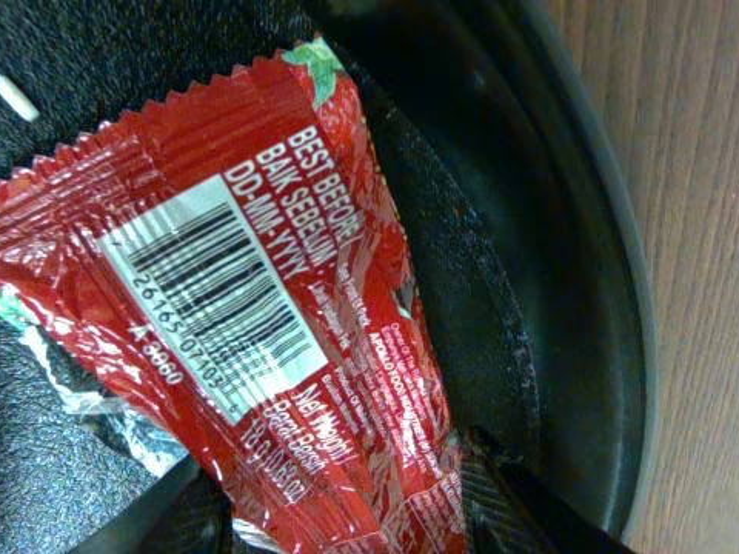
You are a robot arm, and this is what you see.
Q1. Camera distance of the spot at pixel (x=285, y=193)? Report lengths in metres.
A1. about 0.067 meters

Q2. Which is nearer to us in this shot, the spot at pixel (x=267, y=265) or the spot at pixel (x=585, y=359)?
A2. the spot at pixel (x=267, y=265)

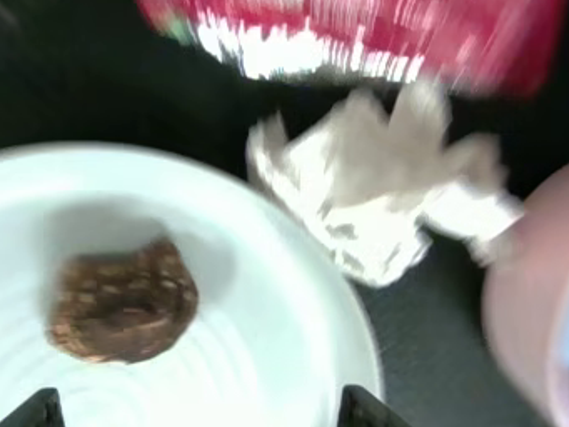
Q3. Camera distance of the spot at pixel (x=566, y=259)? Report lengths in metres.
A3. about 0.170 meters

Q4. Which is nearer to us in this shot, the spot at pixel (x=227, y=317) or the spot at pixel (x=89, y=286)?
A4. the spot at pixel (x=89, y=286)

